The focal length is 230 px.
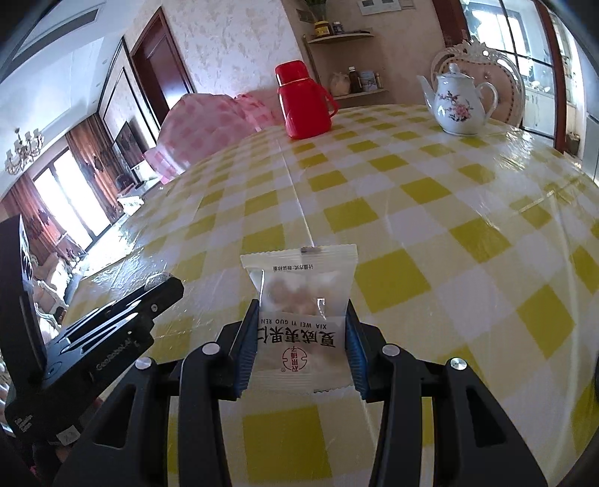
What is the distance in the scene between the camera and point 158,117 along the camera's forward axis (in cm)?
189.4

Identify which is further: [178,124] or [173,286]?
[178,124]

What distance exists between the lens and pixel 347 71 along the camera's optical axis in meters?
1.011

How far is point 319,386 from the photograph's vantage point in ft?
0.327

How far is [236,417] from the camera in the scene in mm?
133

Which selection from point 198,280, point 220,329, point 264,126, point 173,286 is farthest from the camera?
point 264,126

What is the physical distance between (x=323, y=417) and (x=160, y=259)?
345 mm

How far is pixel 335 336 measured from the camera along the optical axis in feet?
0.362

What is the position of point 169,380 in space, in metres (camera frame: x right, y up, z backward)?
(-0.046, -0.046, -0.061)

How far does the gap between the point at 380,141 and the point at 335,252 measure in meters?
0.427

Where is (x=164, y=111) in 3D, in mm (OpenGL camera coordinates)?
(-1496, 1504, -1870)

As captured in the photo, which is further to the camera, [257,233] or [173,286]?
[257,233]

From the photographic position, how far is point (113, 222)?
3.810 m

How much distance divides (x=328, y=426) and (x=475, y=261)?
18.6 centimetres

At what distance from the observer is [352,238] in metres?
0.245

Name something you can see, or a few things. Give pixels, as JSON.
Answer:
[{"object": "clear nut packet", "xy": [299, 299]}]

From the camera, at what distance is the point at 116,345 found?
79 mm

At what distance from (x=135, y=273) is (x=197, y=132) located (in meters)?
1.050
